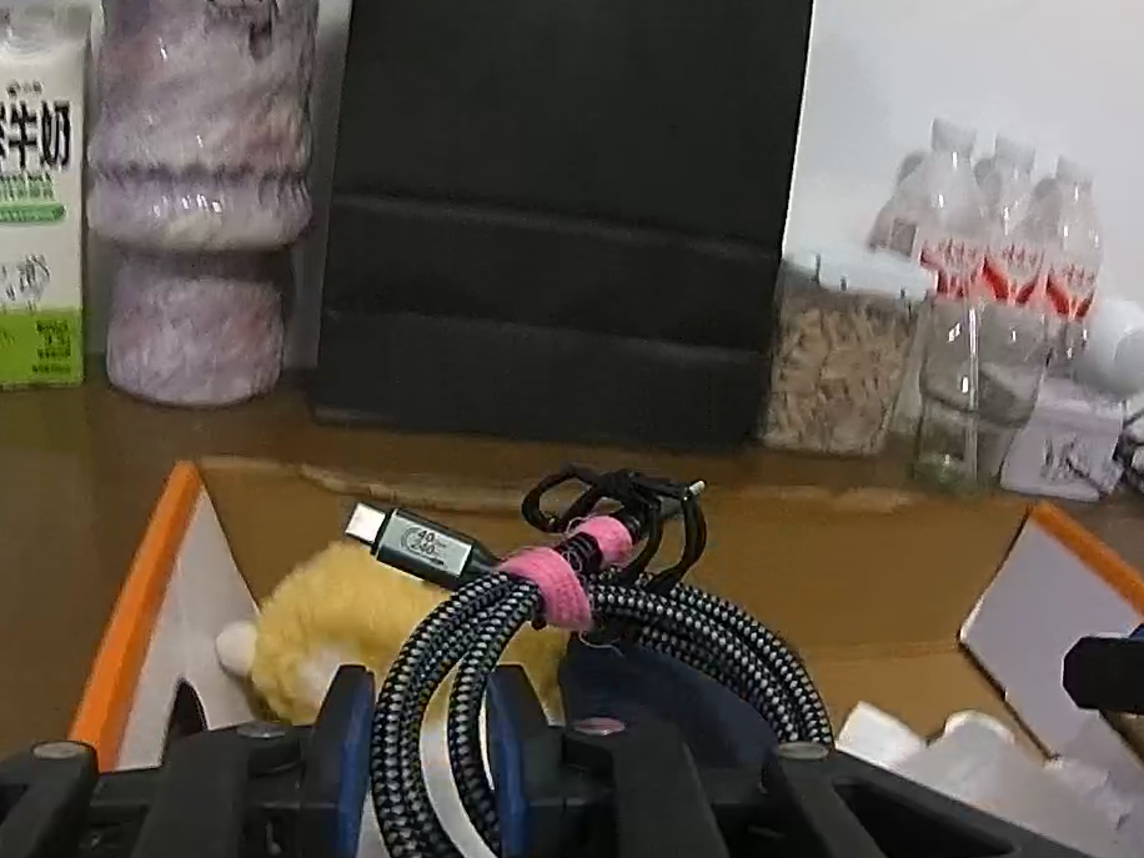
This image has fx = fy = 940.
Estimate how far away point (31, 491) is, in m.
0.421
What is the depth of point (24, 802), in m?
0.081
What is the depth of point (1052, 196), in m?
0.576
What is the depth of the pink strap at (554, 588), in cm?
18.8
